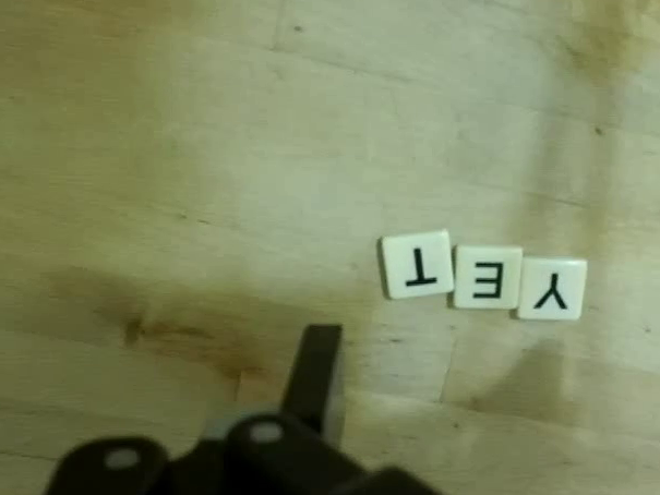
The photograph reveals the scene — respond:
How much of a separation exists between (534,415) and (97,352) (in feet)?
0.436

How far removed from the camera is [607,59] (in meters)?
0.206

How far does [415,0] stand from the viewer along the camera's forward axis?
203mm

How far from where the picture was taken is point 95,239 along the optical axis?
229 millimetres

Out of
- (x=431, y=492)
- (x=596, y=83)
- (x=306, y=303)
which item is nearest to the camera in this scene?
(x=431, y=492)

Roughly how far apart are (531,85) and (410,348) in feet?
0.274

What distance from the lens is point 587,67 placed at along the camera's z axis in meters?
0.207

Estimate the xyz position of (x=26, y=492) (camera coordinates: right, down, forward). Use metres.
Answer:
(-0.095, 0.077, 0.260)

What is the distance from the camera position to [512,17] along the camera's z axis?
8.00 inches

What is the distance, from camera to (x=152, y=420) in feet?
0.816

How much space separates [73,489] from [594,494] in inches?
7.75

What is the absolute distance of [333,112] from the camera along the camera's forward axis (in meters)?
0.214

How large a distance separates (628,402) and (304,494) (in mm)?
172

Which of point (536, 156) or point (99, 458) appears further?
point (536, 156)

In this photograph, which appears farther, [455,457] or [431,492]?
[455,457]

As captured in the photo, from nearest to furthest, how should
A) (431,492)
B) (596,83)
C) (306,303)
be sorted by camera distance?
(431,492) < (596,83) < (306,303)

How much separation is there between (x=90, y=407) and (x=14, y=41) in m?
0.107

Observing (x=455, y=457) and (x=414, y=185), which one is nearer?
(x=414, y=185)

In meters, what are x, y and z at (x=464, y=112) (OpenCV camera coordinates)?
(0.036, -0.036, 0.212)

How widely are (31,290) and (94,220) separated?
0.029m

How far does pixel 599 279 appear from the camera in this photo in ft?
0.745

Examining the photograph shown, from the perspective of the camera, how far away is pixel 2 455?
25.5 cm

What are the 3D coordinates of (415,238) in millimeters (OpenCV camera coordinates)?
(24, -3, 224)
